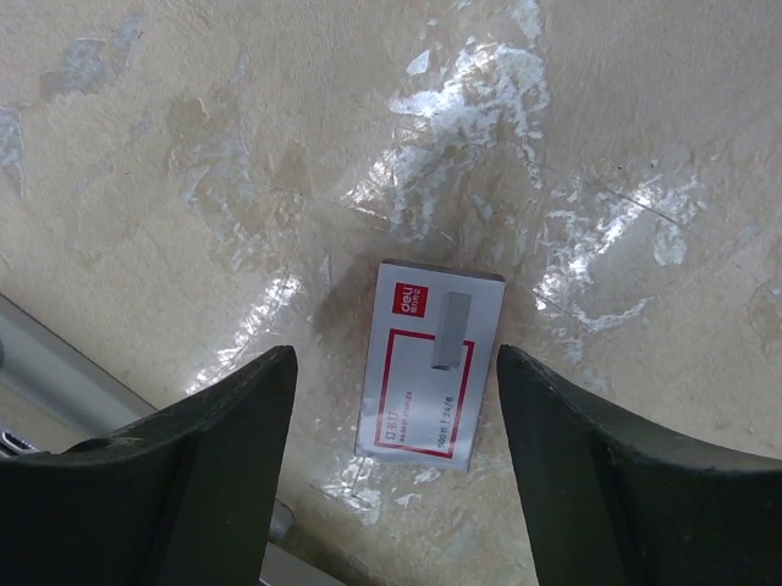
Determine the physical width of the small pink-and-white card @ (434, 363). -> 1.5 inches.
